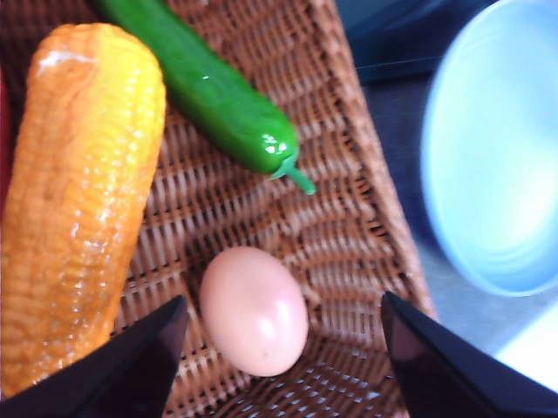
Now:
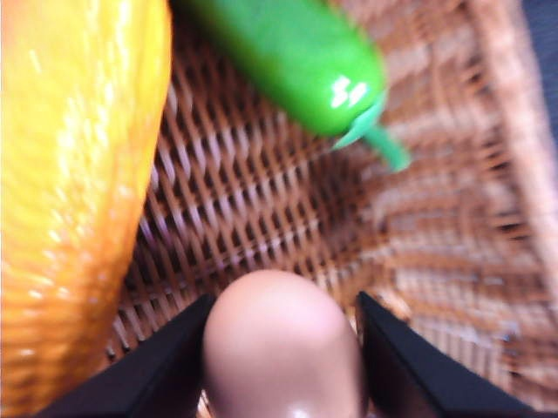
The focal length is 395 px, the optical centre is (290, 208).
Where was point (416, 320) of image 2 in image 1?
[324, 306]
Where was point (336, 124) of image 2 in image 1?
[270, 164]
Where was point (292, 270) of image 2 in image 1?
hidden
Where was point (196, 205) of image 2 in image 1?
[166, 224]
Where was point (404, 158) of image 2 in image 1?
[311, 188]
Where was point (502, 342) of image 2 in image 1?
[378, 309]
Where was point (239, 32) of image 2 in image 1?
[207, 107]
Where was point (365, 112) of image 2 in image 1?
[287, 159]
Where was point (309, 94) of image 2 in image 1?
[253, 146]
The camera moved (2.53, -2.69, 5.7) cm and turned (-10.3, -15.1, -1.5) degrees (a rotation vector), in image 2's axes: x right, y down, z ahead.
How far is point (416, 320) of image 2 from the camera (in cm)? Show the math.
In image 1: (324, 306)
Lens distortion: small
Corrected for the turn = (324, 306) rotated by (10.3, 15.1, 1.5) degrees = (430, 238)
Disparity in y = 238 - 320 = -82 px
Pixels from centre = 238 - 208 = 30 px
Depth = (focal length * move down - pixels from centre * move ahead) / disparity = (395 * (-2.69) - 30 * 5.7) / (-82) = (-1062.55 - 171) / (-82) = -1233.55 / (-82) = 15.0 cm
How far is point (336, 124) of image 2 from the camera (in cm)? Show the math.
In image 1: (270, 164)
Lens distortion: small
Corrected for the turn = (270, 164) rotated by (10.3, 15.1, 1.5) degrees = (379, 88)
Disparity in x = 379 - 336 = 43 px
Pixels from centre = 379 - 290 = 89 px
Depth = (focal length * move right - pixels from centre * move ahead) / disparity = (395 * 2.53 - 89 * 5.7) / 43 = (999.35 - 507.3) / 43 = 492.05 / 43 = 11.4 cm
